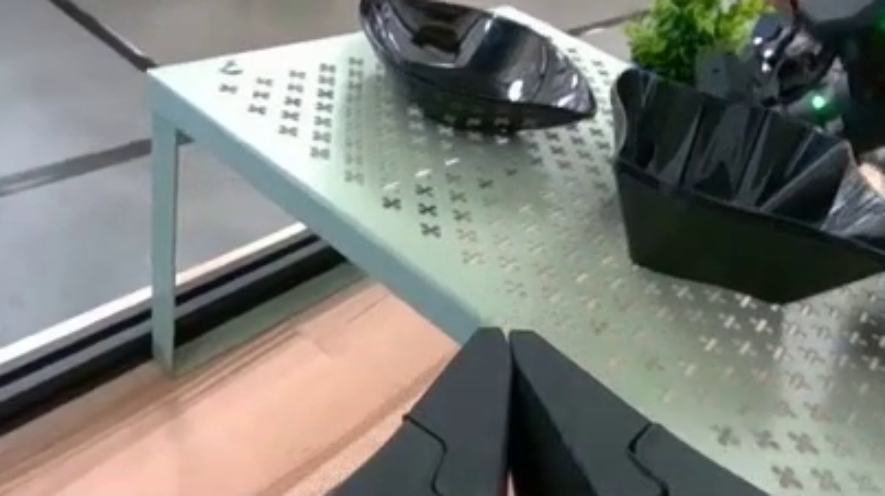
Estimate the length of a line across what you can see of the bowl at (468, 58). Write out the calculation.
Physical size ≈ 8.1 cm
Edges: (373, 50), (591, 91)
Apparent size = √((591 − 373)² + (91 − 50)²) = 222 px
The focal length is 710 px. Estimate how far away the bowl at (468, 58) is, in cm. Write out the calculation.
Depth = focal length × physical size ÷ apparent size = 710 × 8.1 ÷ 222 = 25.9 cm
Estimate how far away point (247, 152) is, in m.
0.228
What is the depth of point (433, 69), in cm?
25.8
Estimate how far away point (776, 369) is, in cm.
19.8
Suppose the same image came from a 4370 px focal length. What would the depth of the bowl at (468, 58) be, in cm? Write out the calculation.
Depth = focal length × physical size ÷ apparent size = 4370 × 8.1 ÷ 222 = 159.4 cm
